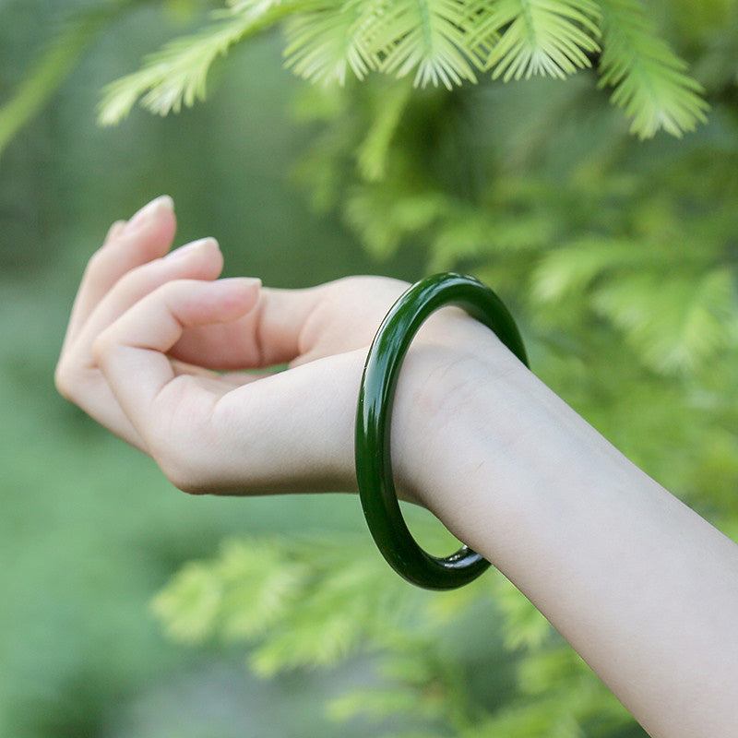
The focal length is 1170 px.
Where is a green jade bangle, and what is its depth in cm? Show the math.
Pixel: (380, 422)
Opposite edges: (397, 572), (433, 276)
Size in pixels = sqrt((433 - 397)^2 + (572 - 276)^2) = 298 px
Real size: about 7.0 cm
Depth = focal length * real size / size in pixels = 1170 * 7.0 / 298 = 27.5 cm
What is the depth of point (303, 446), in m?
0.295
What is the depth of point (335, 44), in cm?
26.2
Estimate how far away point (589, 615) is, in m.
0.250
